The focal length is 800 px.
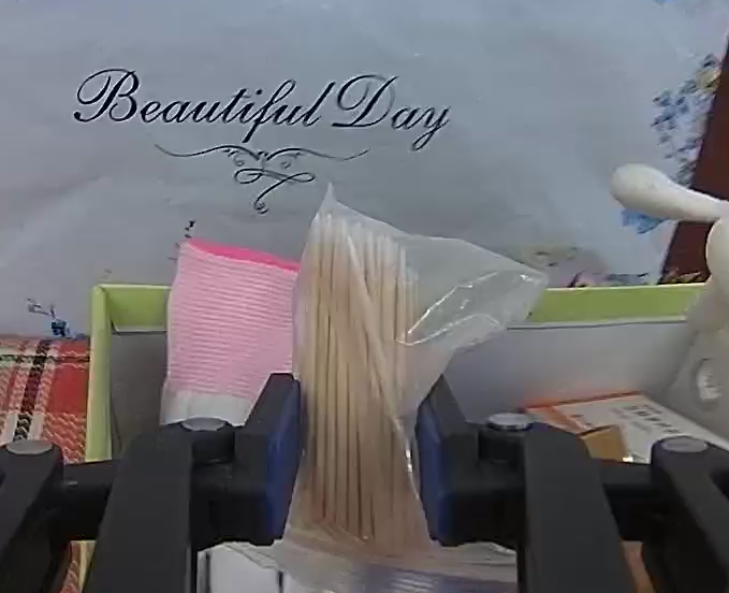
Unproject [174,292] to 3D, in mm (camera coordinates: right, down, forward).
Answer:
(-71, -1, 295)

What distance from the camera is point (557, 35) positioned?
0.366 metres

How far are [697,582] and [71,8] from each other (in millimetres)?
328

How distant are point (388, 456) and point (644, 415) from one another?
0.278m

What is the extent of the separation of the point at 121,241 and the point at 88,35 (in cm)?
10.9

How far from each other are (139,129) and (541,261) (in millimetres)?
231

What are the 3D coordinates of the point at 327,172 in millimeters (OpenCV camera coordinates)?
(-18, -60, 385)

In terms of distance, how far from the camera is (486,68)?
0.369 m

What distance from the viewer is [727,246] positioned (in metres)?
0.180

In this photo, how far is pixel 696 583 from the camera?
73 mm

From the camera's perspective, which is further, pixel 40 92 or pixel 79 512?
pixel 40 92

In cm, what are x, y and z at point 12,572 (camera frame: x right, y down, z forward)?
(-3.5, 2.9, 7.2)

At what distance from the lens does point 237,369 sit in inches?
11.22

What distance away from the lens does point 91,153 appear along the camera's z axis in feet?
1.167

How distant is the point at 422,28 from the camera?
352 mm

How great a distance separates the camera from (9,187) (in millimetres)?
357

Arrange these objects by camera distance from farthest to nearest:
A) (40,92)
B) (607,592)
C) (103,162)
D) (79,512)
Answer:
(103,162), (40,92), (79,512), (607,592)

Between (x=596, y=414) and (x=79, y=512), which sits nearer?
(x=79, y=512)

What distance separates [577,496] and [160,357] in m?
0.252

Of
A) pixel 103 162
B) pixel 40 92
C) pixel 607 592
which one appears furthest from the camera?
pixel 103 162

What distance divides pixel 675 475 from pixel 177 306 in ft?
0.766

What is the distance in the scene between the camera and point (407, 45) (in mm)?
355

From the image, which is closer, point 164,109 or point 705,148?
point 164,109
